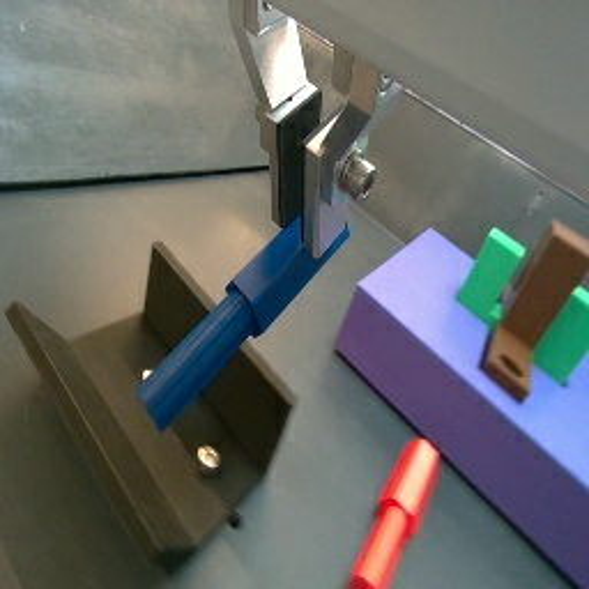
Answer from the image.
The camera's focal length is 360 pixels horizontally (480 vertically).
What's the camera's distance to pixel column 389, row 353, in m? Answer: 0.280 m.
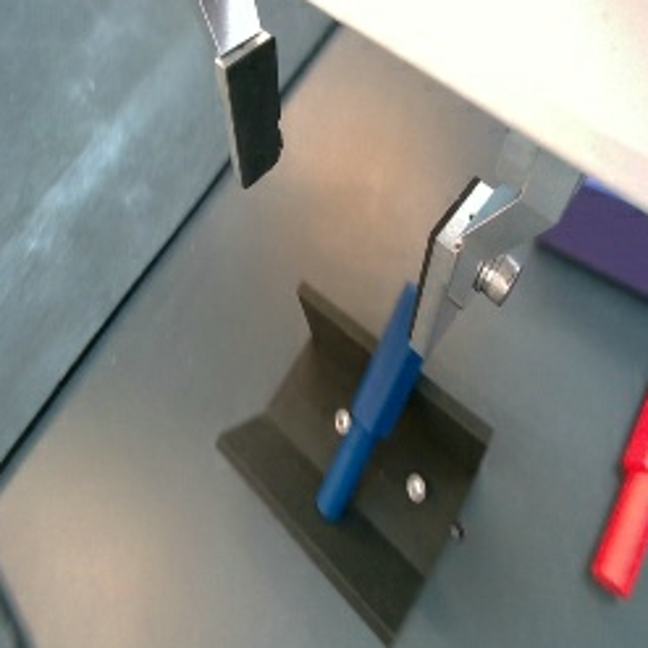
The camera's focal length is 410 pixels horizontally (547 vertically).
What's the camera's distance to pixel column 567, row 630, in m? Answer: 0.199 m.
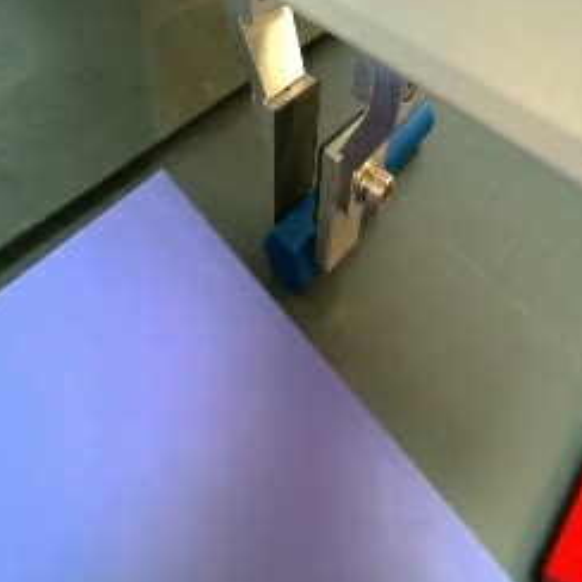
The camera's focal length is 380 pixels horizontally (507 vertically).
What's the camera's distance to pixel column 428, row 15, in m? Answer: 0.062 m.
